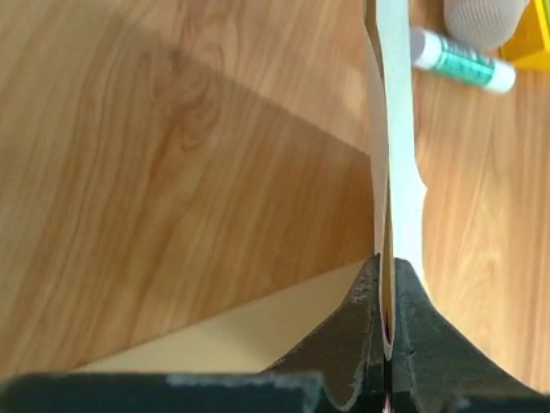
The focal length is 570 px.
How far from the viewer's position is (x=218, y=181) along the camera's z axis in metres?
0.225

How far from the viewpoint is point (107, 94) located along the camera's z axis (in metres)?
0.207

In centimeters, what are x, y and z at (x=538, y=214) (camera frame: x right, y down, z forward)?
(17.2, 0.5, 34.9)

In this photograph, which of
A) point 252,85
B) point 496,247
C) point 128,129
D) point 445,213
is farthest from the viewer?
point 496,247

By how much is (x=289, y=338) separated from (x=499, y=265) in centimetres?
15.2

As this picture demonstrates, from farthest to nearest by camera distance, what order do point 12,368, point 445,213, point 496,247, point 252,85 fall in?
1. point 496,247
2. point 445,213
3. point 252,85
4. point 12,368

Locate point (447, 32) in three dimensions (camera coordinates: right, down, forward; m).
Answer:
(0.100, -0.102, 0.321)

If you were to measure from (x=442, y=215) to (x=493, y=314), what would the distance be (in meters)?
0.067

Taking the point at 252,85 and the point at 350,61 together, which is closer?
the point at 252,85

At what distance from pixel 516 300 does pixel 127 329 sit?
22.7cm

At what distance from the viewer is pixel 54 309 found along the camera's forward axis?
188 mm

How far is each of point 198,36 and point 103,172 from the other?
67mm

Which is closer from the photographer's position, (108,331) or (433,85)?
(108,331)

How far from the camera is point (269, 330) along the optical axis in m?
0.226

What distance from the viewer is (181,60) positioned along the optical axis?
8.83 inches

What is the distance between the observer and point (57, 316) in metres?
0.188

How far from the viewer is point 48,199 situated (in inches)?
7.56

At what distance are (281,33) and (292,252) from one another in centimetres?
9.6

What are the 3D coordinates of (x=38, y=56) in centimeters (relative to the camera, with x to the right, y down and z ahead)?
(-7.3, -4.7, 19.7)

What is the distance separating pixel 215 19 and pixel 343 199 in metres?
0.092

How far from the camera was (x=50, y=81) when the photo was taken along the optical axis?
198 mm

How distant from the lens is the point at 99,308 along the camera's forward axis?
195 mm

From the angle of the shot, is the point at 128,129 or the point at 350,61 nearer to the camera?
the point at 128,129
